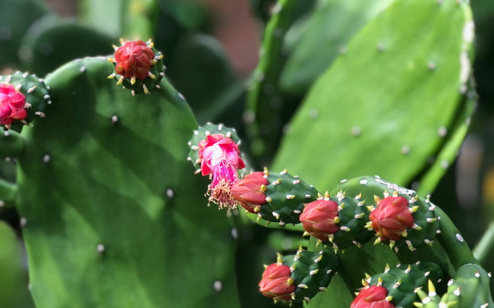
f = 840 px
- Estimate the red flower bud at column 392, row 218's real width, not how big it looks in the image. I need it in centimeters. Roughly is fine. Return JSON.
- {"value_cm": 3}
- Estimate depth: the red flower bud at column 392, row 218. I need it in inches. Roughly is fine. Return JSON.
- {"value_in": 21}
